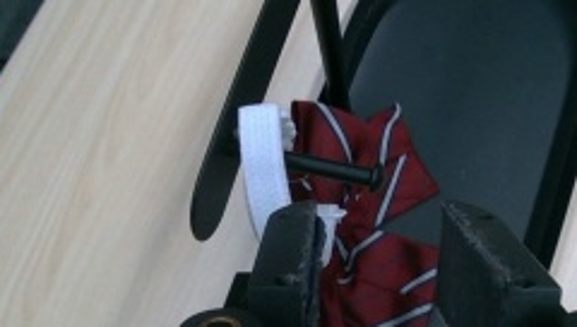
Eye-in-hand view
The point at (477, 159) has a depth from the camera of 31 cm.
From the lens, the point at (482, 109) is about 32 cm away.
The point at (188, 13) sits 39 cm from the camera.
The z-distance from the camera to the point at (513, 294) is 7 cm.
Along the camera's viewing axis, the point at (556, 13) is 34 cm out.
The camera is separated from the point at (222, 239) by 33 cm.
